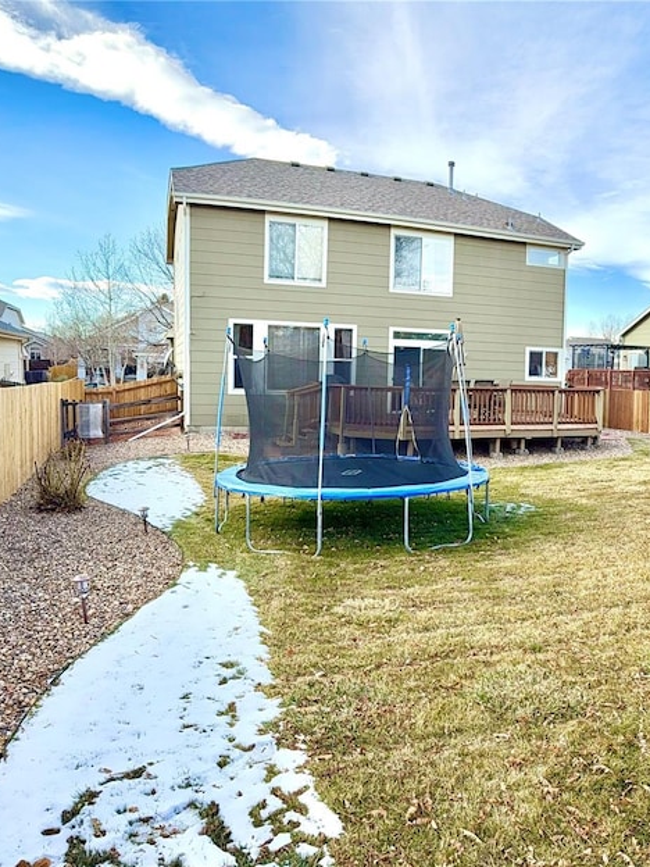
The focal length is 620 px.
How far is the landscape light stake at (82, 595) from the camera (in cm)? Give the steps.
Endpoints: (80, 573), (87, 624)
Physical size ≈ 32.8 cm
Size in the image = √((87 − 80)² + (624 − 573)²) = 51 px
Distance from the camera = focal length × physical size / size in the image = 620 × 32.8 / 51 = 398.7 cm
